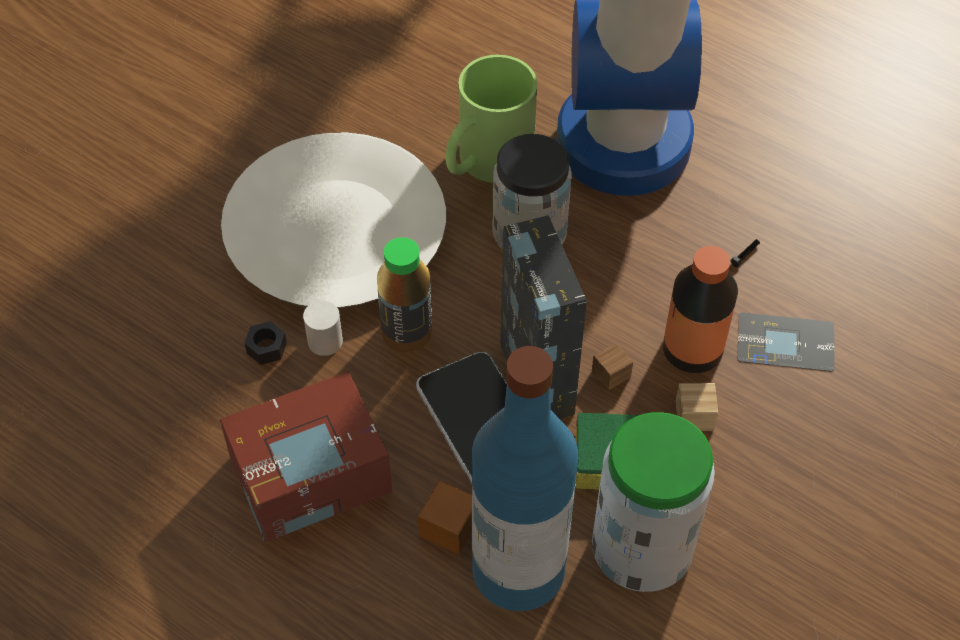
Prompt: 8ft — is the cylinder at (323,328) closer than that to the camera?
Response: Yes

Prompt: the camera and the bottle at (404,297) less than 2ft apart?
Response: No

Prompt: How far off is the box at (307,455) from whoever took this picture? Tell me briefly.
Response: Approximately 3.9ft.

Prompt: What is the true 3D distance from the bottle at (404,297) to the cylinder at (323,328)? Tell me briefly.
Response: Around 0.3ft, point to point.

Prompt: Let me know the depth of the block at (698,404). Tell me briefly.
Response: 4.1ft or so.

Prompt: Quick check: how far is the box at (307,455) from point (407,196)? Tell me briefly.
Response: They're about 1.1ft apart.

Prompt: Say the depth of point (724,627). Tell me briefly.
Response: The camera is 3.9ft from point (724,627).

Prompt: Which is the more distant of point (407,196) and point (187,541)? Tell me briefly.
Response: It would be point (407,196).

